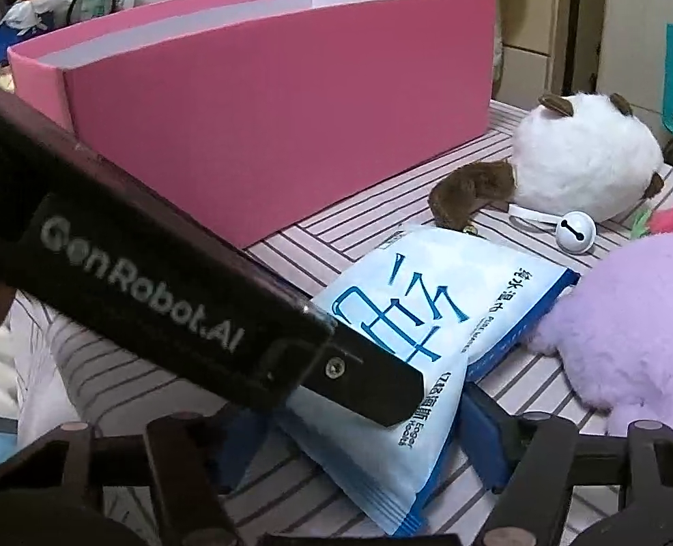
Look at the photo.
(1) Say the depth of the surface at x=611, y=75. Use cm.
Solution: 88.2 cm
(2) From where the camera stands, is the surface at x=502, y=69 or the pink box at pixel x=284, y=94 closer?
Solution: the pink box at pixel x=284, y=94
(3) Guess how far the surface at x=291, y=248 is from the lens. Use cm.
Solution: 24.9 cm
(4) In this picture, how far from the camera is the surface at x=573, y=441, in cm?
Solution: 8.6 cm
